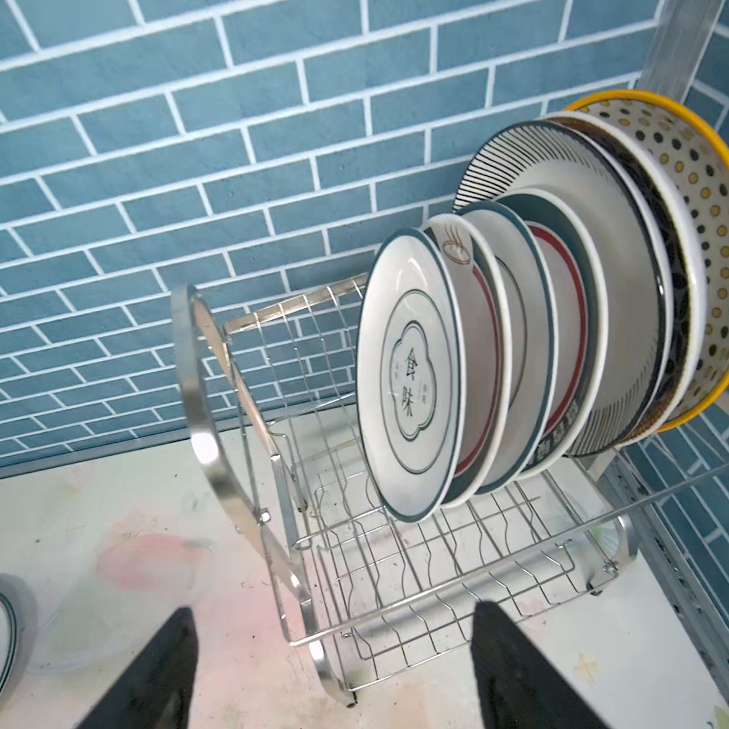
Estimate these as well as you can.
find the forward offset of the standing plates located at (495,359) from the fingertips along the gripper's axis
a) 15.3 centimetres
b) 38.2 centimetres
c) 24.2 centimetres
a) 15.3 centimetres
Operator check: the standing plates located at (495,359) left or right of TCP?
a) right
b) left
a) right
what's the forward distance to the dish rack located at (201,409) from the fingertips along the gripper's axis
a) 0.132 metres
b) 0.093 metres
a) 0.132 metres
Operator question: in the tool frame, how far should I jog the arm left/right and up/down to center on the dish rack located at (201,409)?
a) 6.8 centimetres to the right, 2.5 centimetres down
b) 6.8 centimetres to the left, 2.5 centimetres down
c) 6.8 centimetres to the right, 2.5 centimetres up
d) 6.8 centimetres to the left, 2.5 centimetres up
b) 6.8 centimetres to the left, 2.5 centimetres down
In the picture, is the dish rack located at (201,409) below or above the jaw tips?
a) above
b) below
a) above
